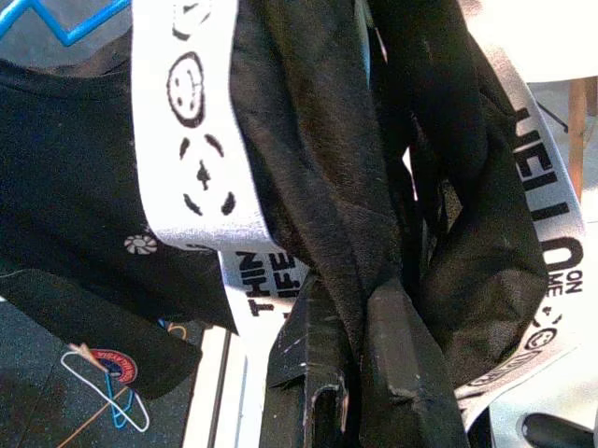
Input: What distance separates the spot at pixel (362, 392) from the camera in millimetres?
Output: 66 mm
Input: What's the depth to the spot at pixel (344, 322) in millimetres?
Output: 74 mm
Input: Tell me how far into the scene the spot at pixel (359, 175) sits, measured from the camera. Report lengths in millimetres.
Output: 80 mm
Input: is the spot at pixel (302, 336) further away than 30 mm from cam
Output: yes
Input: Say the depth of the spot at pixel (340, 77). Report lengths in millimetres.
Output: 80 mm
